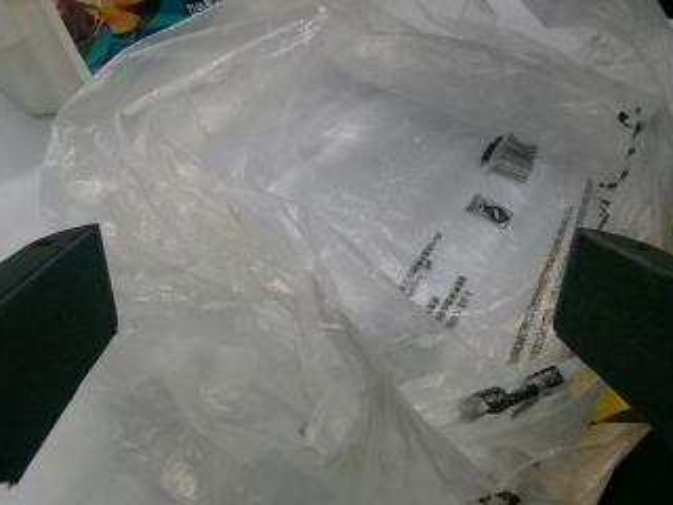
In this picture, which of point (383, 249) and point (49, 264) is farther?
point (383, 249)

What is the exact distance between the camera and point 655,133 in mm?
214

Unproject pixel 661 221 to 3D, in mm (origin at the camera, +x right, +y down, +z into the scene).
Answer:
(117, -11, 173)

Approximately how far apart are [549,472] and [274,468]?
0.094m

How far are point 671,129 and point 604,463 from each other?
0.159 m

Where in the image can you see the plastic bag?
[331, 211]

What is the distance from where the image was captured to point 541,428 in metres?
0.142

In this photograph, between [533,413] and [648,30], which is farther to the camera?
[648,30]

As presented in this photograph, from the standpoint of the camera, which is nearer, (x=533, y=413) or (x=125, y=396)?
(x=533, y=413)

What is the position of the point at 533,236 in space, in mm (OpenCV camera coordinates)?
(98, -8, 235)

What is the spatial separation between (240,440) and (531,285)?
0.143 meters

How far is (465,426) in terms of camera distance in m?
0.136

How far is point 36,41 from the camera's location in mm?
224

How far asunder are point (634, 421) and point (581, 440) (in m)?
0.023

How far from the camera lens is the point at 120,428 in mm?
154

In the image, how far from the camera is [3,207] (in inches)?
8.54

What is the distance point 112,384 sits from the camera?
162 millimetres

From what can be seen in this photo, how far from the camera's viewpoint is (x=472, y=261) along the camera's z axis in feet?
0.723
